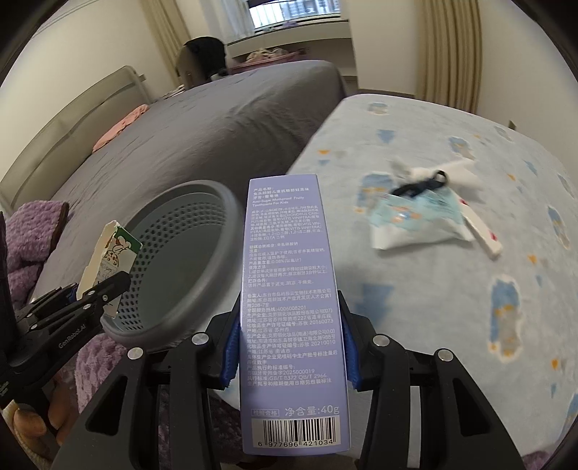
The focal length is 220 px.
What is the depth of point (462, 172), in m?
0.198
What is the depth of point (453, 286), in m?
0.166
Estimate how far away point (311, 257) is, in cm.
10.4
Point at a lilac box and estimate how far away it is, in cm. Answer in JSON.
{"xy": [293, 385], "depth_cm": 7.3}
